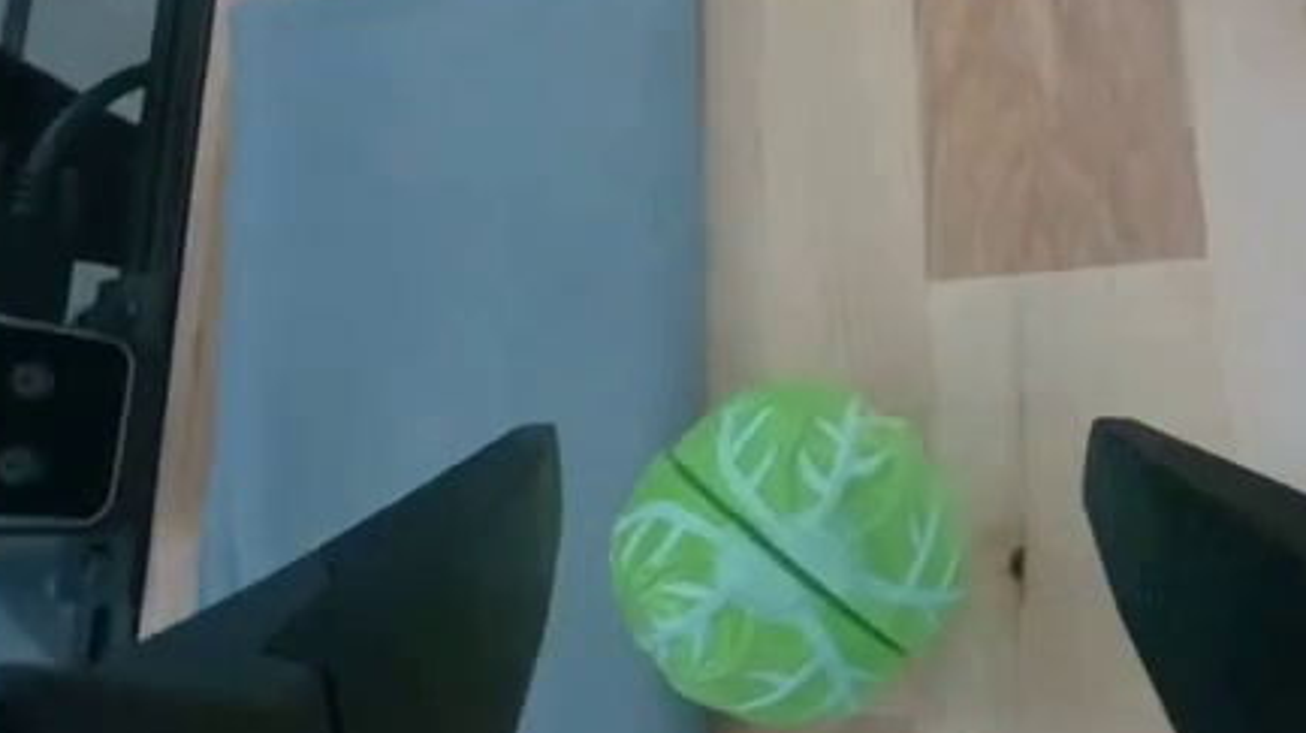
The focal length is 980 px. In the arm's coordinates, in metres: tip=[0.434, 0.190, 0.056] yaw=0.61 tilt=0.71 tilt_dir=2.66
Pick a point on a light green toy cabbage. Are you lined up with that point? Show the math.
Light green toy cabbage: pixel (791, 553)
Spot straight below the gripper: (890, 474)
Gap right in the picture ≈ -0.013 m
Gap up in the picture ≈ -0.012 m
Picture right, in the arm's axes = (cos(yaw), sin(yaw)) = (cos(0.61), sin(0.61)) = (0.820, 0.573)
Picture up, in the arm's axes = (-sin(yaw), cos(yaw)) = (-0.573, 0.820)
Move = gap right × picture right + gap up × picture up = -0.013 × (0.820, 0.573) + (-0.012) × (-0.573, 0.820) = (-0.004, -0.017) m
Goal = tip + move = (0.434, 0.190) + (-0.004, -0.017) = (0.430, 0.173) m
Length of the move = √((-0.004)² + (-0.017)²) = 0.017 m
Lined up (within 0.02 m)? 0.017 < 0.02, so yes
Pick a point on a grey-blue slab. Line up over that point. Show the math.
Grey-blue slab: pixel (459, 257)
Spot straight below the gripper: (890, 474)
Gap right in the picture ≈ -0.091 m
Gap up in the picture ≈ 0.046 m
Picture right, in the arm's axes = (cos(yaw), sin(yaw)) = (cos(0.61), sin(0.61)) = (0.820, 0.573)
Picture up, in the arm's axes = (-sin(yaw), cos(yaw)) = (-0.573, 0.820)
Move = gap right × picture right + gap up × picture up = -0.091 × (0.820, 0.573) + 0.046 × (-0.573, 0.820) = (-0.101, -0.014) m
Goal = tip + move = (0.434, 0.190) + (-0.101, -0.014) = (0.333, 0.176) m
Length of the move = √((-0.101)² + (-0.014)²) = 0.102 m
Lined up already (within 0.02 m)? 0.102 ≥ 0.02, so no
